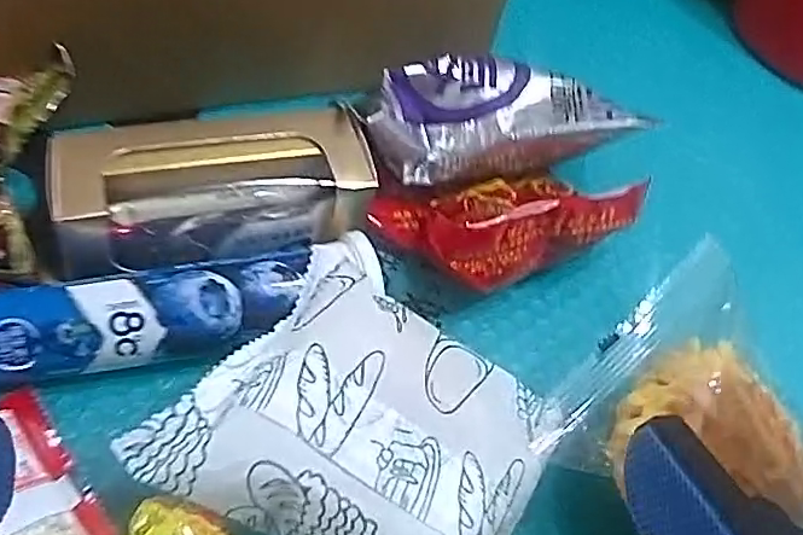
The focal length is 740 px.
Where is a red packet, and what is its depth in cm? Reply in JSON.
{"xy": [510, 228], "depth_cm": 22.8}
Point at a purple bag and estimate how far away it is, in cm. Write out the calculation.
Pixel: (473, 114)
Endpoints: (495, 56), (518, 175)
Size in pixels = √((518 - 495)² + (175 - 56)²) = 121 px
Physical size ≈ 4.4 cm
Distance = focal length × physical size / size in pixels = 740 × 4.4 / 121 = 26.9 cm
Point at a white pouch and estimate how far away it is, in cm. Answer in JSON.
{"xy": [365, 446], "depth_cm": 17.0}
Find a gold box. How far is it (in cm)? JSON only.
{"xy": [196, 186], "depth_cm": 22.5}
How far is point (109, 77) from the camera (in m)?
0.277
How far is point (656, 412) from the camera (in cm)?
18.7
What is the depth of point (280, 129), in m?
0.238
